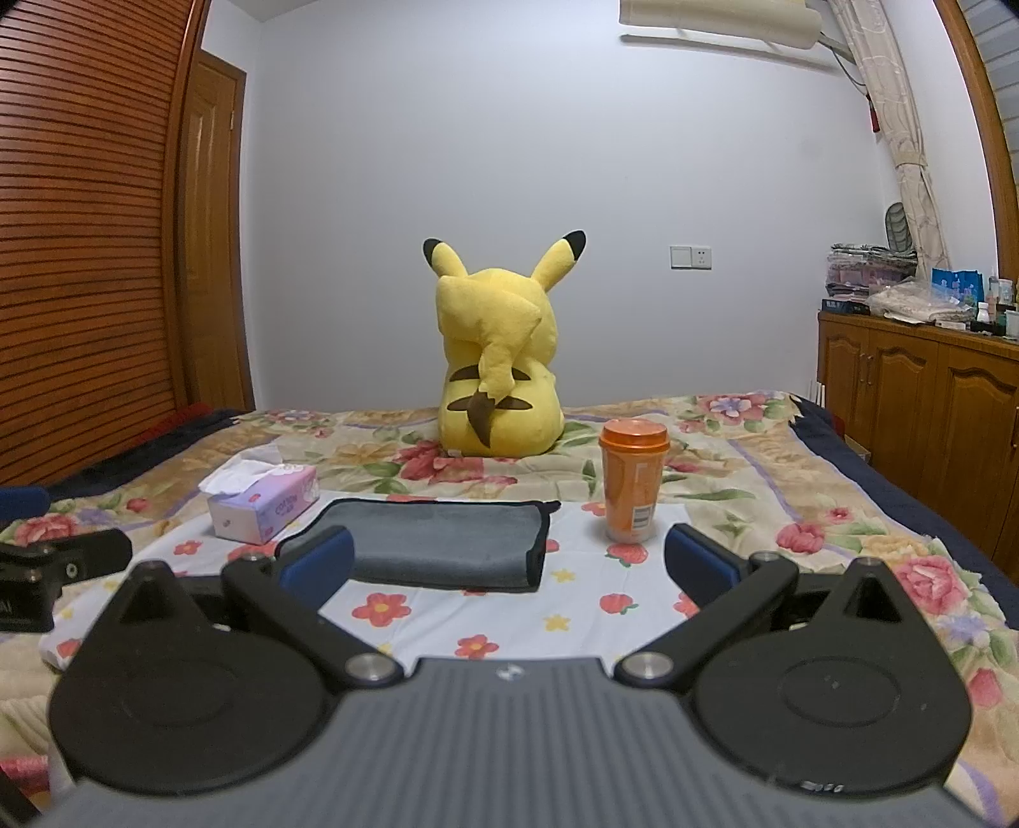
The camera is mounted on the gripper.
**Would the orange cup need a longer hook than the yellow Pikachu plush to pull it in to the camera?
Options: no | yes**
no

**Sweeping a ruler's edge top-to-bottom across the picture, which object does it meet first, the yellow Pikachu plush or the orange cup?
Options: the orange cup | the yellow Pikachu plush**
the yellow Pikachu plush

